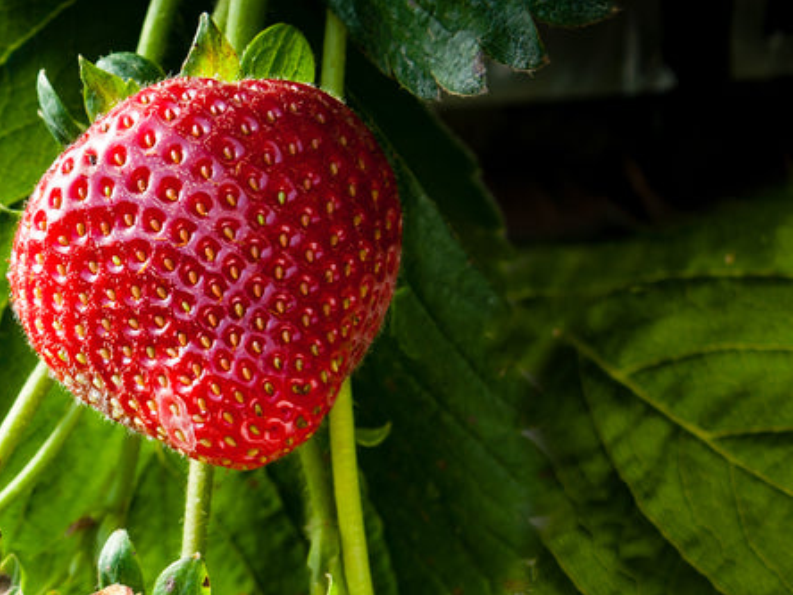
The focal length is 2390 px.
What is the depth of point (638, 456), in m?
0.315
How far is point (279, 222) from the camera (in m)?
0.242
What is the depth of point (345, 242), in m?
0.246
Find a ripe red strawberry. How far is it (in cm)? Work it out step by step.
Location: (213, 261)
Edges: (74, 393), (359, 122)
Size in the image = sqrt((359 - 74)^2 + (393 - 122)^2) = 393 px
Actual size ≈ 4.0 cm
Distance from the camera = focal length * actual size / size in the image = 2390 * 4.0 / 393 = 24.3 cm
